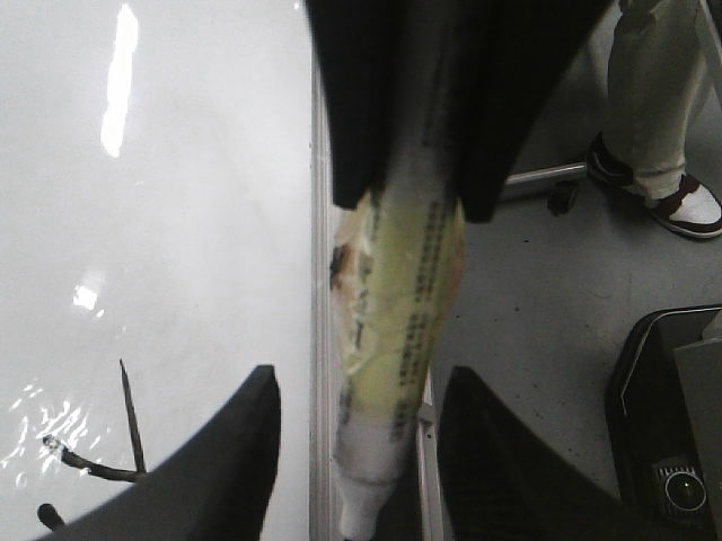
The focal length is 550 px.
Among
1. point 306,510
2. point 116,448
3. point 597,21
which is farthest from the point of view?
point 306,510

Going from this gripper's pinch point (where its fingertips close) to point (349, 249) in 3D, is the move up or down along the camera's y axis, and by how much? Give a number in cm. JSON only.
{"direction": "up", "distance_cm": 3.3}

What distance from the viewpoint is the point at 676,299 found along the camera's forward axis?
3.378 ft

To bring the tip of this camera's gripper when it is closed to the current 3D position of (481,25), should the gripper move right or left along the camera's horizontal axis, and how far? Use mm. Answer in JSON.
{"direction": "right", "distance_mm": 18}

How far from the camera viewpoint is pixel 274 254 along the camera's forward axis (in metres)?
0.273

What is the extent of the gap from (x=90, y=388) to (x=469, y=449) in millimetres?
167

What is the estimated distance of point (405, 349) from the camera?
0.100 metres

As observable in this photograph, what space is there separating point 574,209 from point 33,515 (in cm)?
111.7

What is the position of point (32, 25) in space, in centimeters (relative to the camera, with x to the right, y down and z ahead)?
(-14.1, -9.5, 24.0)

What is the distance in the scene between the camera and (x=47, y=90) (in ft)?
0.772

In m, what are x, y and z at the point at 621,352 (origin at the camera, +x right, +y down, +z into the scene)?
(0.461, 0.186, 0.998)

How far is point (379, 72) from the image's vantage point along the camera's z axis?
0.258 feet

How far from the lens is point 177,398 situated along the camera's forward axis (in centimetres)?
22.5

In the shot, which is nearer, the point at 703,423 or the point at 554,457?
the point at 554,457

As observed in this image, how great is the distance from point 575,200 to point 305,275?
0.998 meters

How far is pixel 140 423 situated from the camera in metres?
0.214

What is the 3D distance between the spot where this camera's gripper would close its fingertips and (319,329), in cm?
15.5

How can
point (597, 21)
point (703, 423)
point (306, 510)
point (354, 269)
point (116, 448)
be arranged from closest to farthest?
point (597, 21), point (354, 269), point (116, 448), point (306, 510), point (703, 423)

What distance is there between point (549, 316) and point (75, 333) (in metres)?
0.990

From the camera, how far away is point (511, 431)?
88 mm

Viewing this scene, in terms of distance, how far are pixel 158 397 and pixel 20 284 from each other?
0.066 m

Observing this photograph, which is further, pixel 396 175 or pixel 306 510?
pixel 306 510

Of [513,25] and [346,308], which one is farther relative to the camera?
[346,308]

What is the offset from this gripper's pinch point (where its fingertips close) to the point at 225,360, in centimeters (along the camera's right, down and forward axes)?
(-5.9, 1.5, 12.5)

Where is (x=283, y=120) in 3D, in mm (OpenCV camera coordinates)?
(-43, -70, 305)

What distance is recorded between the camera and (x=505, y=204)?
119.6 cm
